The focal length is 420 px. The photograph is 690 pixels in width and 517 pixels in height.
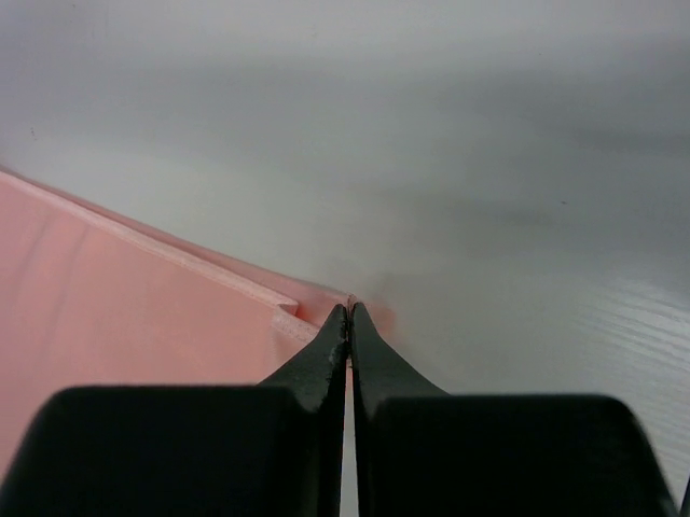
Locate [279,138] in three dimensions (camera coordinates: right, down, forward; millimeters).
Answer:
(-36, -62, 215)

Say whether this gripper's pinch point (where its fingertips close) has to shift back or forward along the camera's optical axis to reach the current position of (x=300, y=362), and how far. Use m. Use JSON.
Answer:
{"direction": "back", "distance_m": 0.054}

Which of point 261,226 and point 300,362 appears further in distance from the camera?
point 261,226

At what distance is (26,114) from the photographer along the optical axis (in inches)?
12.43

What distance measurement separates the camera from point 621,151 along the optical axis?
151 mm

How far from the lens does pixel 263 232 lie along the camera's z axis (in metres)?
0.207

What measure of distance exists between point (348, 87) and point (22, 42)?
0.311 m

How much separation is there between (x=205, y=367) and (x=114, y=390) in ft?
0.598

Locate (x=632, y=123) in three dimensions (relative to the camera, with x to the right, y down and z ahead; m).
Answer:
(0.102, -0.050, 0.151)

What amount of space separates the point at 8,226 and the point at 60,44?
142mm

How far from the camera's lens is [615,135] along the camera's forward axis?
0.153 metres

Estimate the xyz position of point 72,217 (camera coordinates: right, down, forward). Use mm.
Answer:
(-179, -28, 269)

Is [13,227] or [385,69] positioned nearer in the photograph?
[385,69]

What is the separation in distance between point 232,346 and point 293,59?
15.0cm

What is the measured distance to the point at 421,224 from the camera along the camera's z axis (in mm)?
176

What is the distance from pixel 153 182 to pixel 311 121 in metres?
0.105

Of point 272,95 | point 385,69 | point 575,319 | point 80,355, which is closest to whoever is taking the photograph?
point 575,319

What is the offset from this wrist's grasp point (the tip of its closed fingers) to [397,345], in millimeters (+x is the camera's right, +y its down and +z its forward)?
(20, 15, 21)

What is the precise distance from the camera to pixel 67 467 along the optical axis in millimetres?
31

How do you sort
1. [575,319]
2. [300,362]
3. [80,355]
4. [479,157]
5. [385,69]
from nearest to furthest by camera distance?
1. [300,362]
2. [575,319]
3. [479,157]
4. [385,69]
5. [80,355]

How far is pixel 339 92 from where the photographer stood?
20.5cm

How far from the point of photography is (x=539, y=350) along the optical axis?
5.89 inches

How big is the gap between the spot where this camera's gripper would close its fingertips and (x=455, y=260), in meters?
0.050

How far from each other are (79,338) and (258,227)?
0.134 m

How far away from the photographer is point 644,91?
0.152 m

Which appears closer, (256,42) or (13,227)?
(256,42)

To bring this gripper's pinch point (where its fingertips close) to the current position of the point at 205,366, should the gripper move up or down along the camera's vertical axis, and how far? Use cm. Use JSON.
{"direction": "down", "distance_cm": 3.3}
